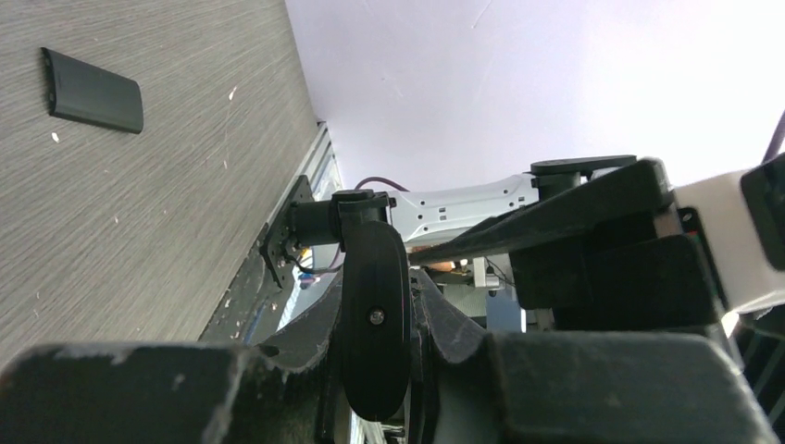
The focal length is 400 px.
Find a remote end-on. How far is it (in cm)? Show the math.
Position in the image: (373, 305)
Edge pixels: (375, 221), (375, 420)
Size in the image = 420 − 221 = 199 px
Real size ≈ 4.6 cm
Depth = focal length × real size ÷ size in the image = 400 × 4.6 ÷ 199 = 9.2 cm
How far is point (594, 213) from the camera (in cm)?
17.7
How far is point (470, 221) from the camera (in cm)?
51.9
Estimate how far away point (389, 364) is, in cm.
9.0
